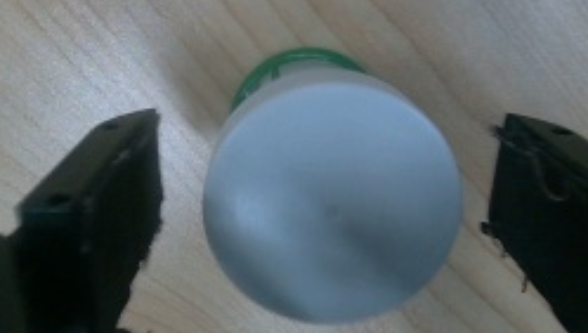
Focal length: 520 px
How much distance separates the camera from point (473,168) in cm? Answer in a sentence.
The image puts point (473,168) at a depth of 13.7 cm.
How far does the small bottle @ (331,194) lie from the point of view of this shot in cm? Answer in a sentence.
The small bottle @ (331,194) lies at roughly 7.9 cm from the camera.
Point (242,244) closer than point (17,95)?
yes
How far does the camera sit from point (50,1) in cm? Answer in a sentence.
From the viewpoint of this photo, point (50,1) is 11.8 cm away.
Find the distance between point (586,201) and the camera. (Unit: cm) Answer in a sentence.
Point (586,201) appears at a camera distance of 7.6 cm.
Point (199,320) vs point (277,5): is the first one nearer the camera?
no
